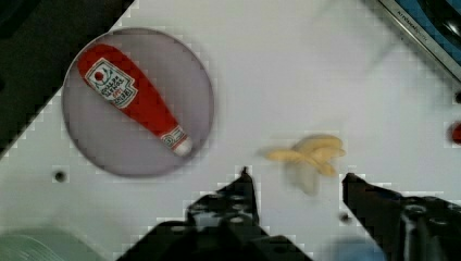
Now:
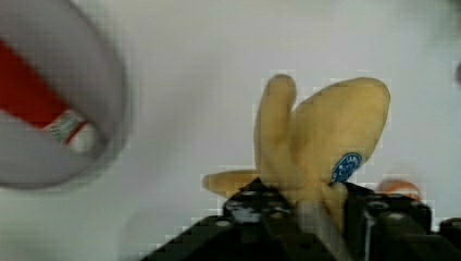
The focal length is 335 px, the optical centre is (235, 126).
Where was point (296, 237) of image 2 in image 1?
on the gripper
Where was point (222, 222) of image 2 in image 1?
on the gripper
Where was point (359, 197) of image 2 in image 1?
on the gripper
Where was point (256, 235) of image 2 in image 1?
on the gripper
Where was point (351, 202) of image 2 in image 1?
on the gripper
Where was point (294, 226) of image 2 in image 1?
on the gripper
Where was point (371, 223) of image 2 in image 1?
on the gripper
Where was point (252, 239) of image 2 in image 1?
on the gripper
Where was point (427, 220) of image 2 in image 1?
on the gripper
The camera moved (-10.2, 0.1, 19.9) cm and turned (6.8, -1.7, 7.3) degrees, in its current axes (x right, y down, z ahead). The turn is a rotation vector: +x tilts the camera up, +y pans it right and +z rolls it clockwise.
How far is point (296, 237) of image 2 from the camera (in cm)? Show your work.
Match in image 1: it moves with the camera, so can't triangulate
Depth by eye ≈ 9.0 cm
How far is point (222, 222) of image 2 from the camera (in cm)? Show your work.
Match in image 1: it moves with the camera, so can't triangulate
Depth by eye ≈ 10.7 cm
